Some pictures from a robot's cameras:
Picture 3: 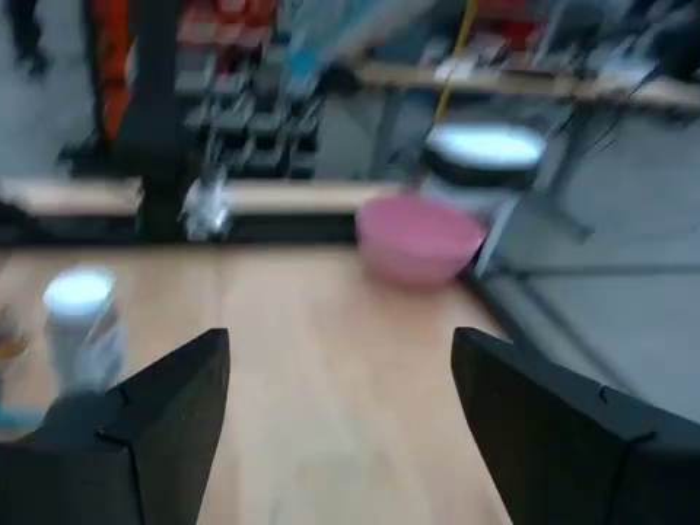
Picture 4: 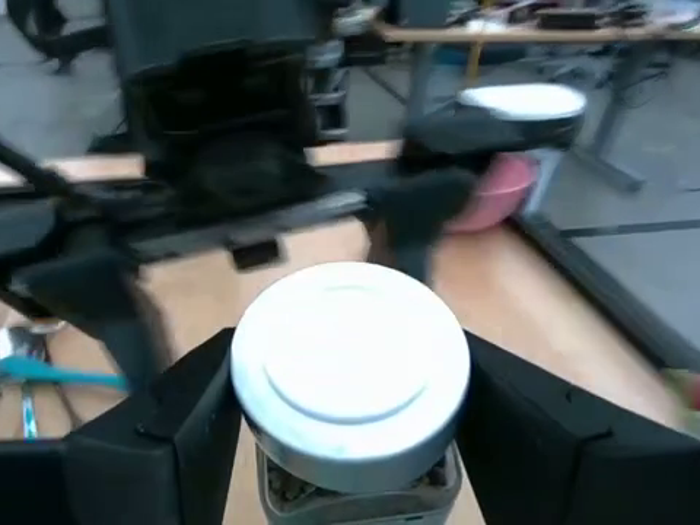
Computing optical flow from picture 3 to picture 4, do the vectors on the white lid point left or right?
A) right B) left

A

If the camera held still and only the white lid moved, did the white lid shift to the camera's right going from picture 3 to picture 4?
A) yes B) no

A

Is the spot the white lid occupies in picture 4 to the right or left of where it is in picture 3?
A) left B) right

B

